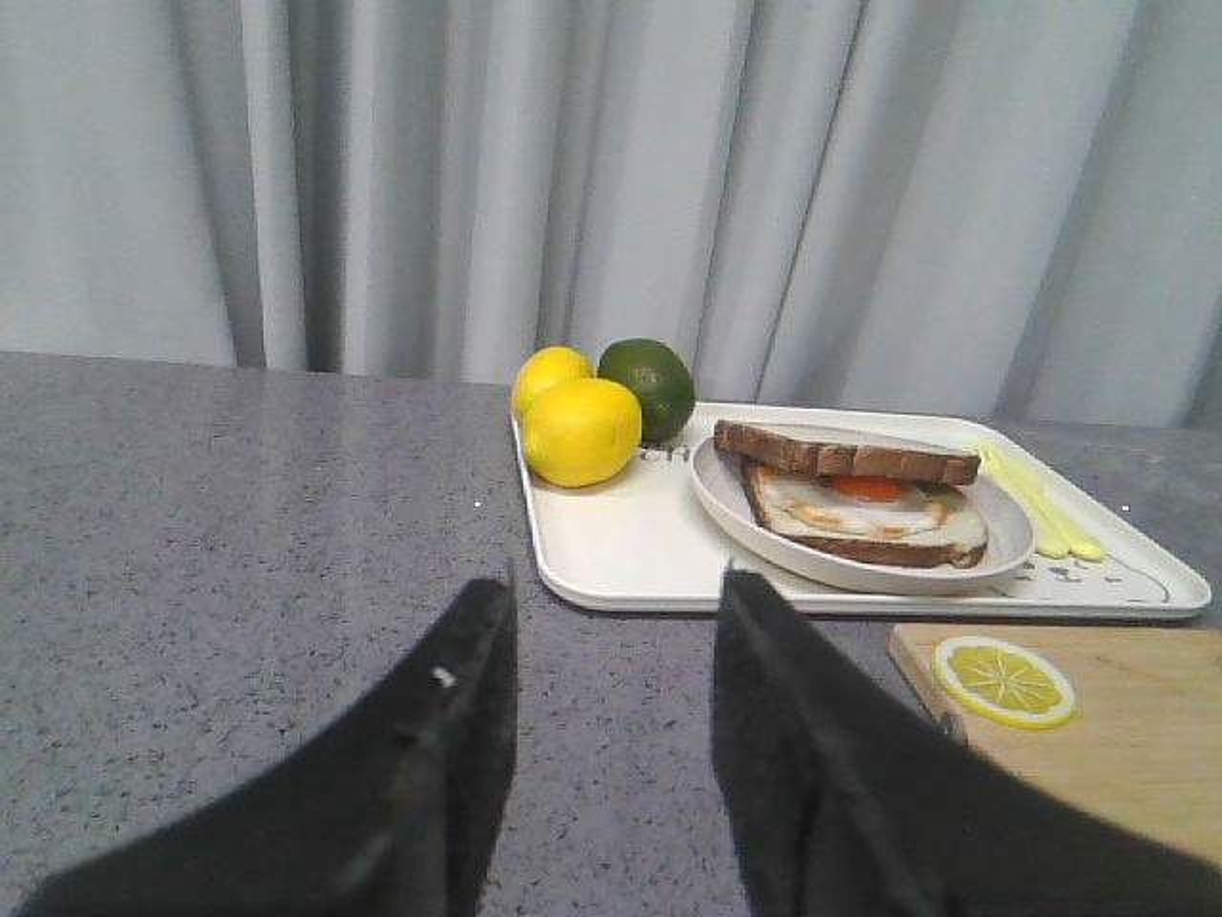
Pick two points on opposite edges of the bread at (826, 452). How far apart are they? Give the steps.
Physical span ≈ 15.0 cm
Edge pixels: (717, 445), (978, 462)
Span in pixels = √((978 - 717)² + (462 - 445)²) = 262 px
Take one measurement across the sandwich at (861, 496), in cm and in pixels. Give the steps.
Physical span ≈ 13.7 cm
Edge pixels: (742, 482), (975, 511)
Span in pixels = √((975 - 742)² + (511 - 482)²) = 235 px
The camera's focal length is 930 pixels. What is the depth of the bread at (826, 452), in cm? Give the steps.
Depth = focal length · physical span / span in pixels = 930 · 15.0 / 262 = 53.2 cm
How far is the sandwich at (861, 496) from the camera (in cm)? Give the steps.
Depth = focal length · physical span / span in pixels = 930 · 13.7 / 235 = 54.2 cm
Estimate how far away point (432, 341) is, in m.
0.76
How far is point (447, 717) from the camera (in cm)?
8.3
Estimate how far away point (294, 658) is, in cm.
39.3
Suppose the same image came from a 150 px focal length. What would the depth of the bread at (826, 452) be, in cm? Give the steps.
Depth = focal length · physical span / span in pixels = 150 · 15.0 / 262 = 8.6 cm
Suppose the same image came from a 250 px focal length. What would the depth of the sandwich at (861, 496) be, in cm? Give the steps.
Depth = focal length · physical span / span in pixels = 250 · 13.7 / 235 = 14.6 cm
